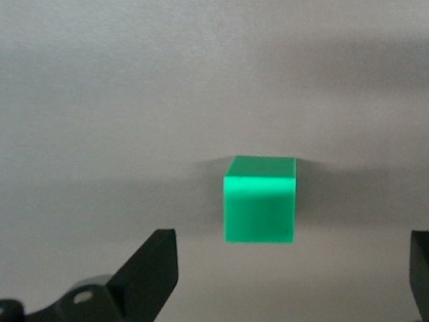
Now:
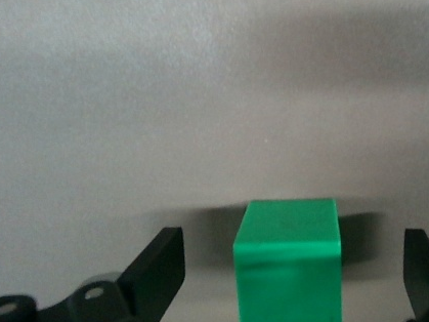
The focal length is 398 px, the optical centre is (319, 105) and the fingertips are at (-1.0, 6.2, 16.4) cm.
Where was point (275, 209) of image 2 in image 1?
[254, 160]
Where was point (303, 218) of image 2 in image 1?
[273, 165]
